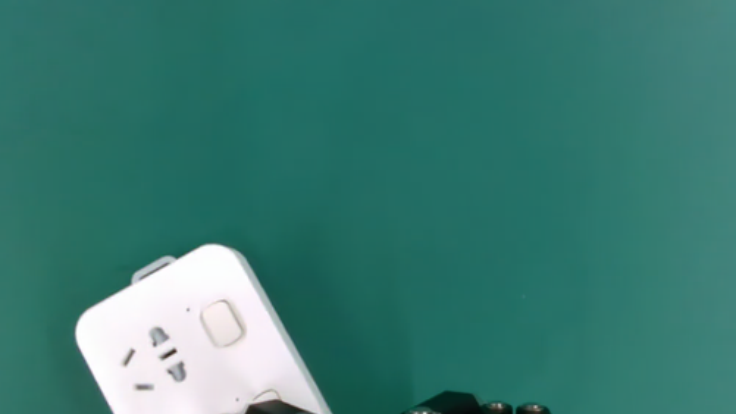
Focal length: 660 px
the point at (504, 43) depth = 12.7 inches
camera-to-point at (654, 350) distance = 11.9 inches
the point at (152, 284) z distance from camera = 10.8 inches
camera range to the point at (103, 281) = 11.9 inches
